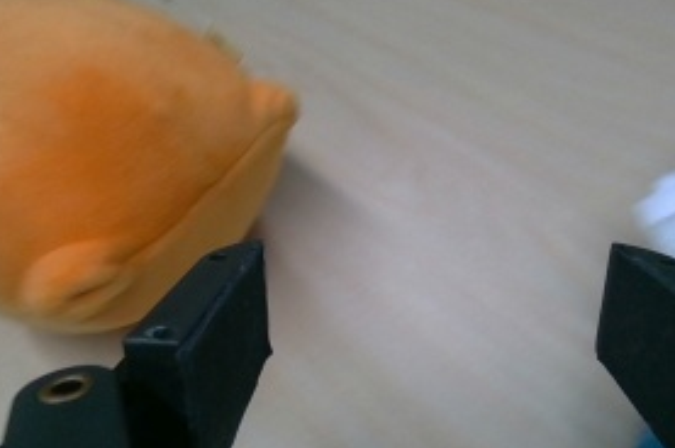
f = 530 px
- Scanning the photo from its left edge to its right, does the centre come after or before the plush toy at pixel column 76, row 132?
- after
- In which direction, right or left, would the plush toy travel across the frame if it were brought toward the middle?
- right
